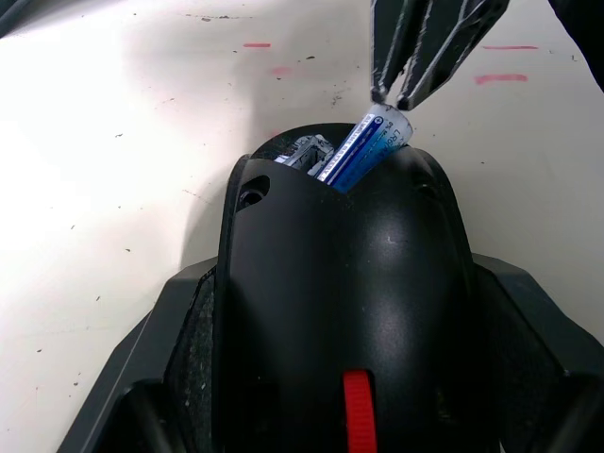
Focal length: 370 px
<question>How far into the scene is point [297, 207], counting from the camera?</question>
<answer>0.094m</answer>
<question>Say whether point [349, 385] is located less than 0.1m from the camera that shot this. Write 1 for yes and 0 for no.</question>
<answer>1</answer>
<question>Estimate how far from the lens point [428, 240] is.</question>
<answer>0.091m</answer>
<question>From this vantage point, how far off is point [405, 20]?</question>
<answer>0.075m</answer>
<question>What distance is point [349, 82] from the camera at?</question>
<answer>0.156m</answer>
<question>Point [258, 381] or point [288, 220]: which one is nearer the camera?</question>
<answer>point [258, 381]</answer>
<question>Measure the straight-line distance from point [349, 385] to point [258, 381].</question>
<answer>0.018m</answer>
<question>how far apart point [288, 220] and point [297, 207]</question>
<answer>0.005m</answer>
